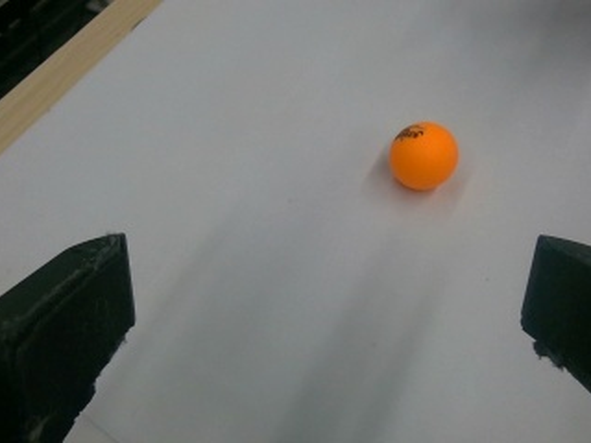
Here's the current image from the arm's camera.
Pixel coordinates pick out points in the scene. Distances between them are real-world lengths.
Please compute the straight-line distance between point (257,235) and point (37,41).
About 1883 mm
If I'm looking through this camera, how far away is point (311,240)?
About 252 mm
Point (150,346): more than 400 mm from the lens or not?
No
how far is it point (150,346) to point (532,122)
About 286 mm
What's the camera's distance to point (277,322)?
About 229 mm
